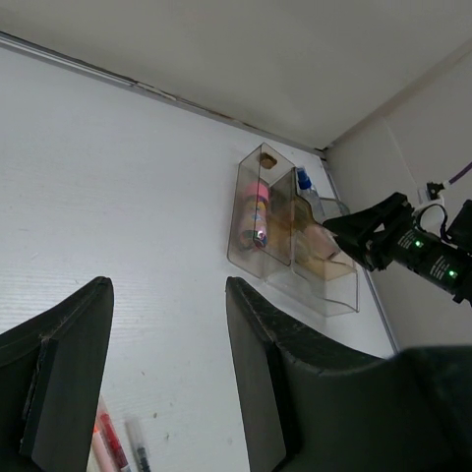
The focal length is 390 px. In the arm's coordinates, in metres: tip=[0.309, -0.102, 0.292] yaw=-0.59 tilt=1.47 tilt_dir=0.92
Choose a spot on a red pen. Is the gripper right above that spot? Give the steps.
Red pen: at (107, 428)
Spot straight below the gripper: (5, 396)
Error right in the image ≈ 0.103 m
Error up in the image ≈ -0.020 m
Image right, in the arm's axes = (cos(yaw), sin(yaw)) = (cos(-0.59), sin(-0.59)) = (0.831, -0.556)
Image up, in the arm's axes = (-sin(yaw), cos(yaw)) = (0.556, 0.831)
Move = error right × image right + error up × image up = 0.103 × (0.831, -0.556) + (-0.020) × (0.556, 0.831) = (0.074, -0.074) m
Goal = tip + move = (0.309, -0.102) + (0.074, -0.074) = (0.383, -0.176) m
Distance to move = √(0.074² + (-0.074)²) = 0.105 m
Lined up (within 0.02 m)? 0.105 ≥ 0.02, so no
